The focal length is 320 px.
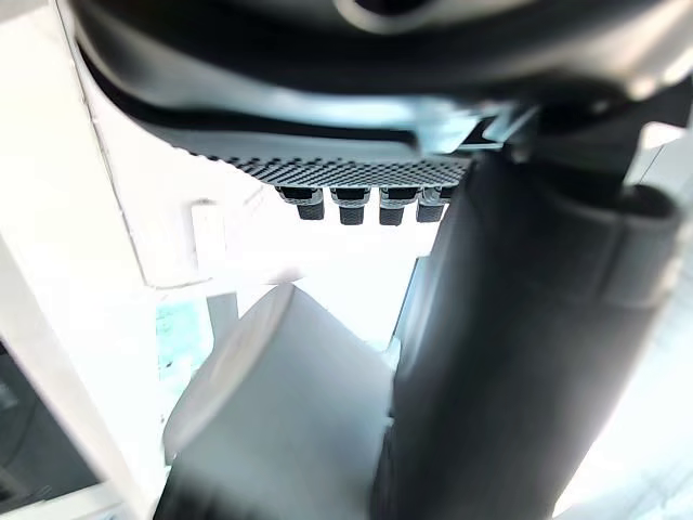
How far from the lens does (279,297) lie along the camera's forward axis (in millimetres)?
129

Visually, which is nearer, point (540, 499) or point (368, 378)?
point (540, 499)

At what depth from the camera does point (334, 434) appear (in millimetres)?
105

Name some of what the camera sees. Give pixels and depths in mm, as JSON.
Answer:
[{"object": "cup", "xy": [283, 416], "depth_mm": 106}]

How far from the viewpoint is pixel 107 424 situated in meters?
0.42

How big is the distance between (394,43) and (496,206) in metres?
0.03

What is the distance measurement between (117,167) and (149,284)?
1.156ft

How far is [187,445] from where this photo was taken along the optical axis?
4.00 inches

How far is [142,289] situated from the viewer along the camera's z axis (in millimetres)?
944

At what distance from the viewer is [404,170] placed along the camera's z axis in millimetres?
72

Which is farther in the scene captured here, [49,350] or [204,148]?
[49,350]

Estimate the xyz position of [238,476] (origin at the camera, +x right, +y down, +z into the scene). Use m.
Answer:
(-0.037, 0.061, 0.099)

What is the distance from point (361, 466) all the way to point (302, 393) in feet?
0.10

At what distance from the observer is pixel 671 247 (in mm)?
42

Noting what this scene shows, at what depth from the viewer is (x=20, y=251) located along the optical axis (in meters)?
0.27

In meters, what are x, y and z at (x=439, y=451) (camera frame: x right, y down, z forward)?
(0.015, 0.033, 0.061)

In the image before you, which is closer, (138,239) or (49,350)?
(49,350)

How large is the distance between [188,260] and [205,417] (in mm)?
977
